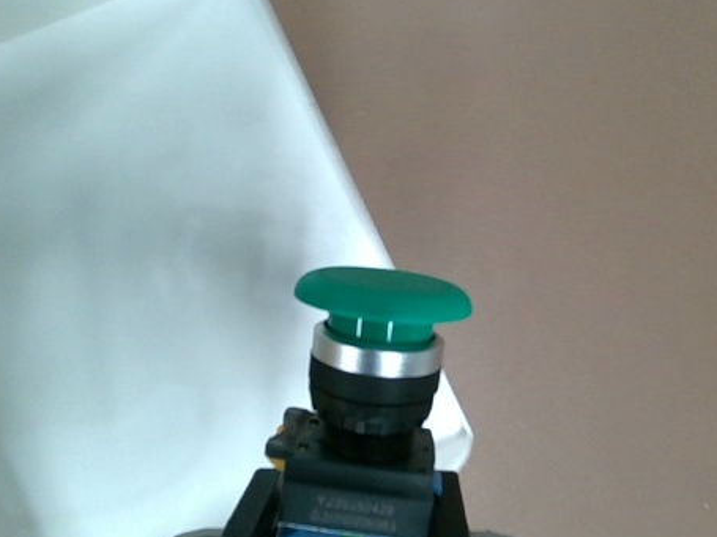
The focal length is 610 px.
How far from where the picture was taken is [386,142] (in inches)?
14.14

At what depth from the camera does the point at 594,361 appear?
36.7 cm

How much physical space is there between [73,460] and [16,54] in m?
0.195

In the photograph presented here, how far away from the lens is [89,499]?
0.299 meters

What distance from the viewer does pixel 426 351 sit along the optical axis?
0.126 metres

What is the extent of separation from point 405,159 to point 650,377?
0.204 m

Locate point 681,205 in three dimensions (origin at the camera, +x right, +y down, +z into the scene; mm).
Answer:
(204, -40, 372)

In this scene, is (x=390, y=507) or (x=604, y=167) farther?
(x=604, y=167)

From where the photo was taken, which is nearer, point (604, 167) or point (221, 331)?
point (221, 331)

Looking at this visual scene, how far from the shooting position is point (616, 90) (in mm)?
370

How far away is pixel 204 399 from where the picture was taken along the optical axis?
0.991ft

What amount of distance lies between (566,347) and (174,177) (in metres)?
0.244

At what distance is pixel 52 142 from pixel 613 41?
321 mm

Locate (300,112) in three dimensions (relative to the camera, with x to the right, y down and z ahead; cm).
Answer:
(-2.8, -7.6, 30.1)

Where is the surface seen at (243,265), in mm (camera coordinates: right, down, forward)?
(-56, -1, 303)

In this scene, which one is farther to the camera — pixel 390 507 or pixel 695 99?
pixel 695 99

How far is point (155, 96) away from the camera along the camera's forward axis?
0.301 metres

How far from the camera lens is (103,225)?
0.987 ft

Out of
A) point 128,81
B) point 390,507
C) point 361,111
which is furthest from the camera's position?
point 361,111

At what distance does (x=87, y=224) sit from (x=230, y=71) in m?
0.100

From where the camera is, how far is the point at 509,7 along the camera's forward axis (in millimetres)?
365

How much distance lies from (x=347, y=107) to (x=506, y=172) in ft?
0.334

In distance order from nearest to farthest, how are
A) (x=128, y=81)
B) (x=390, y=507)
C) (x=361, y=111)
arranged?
(x=390, y=507), (x=128, y=81), (x=361, y=111)
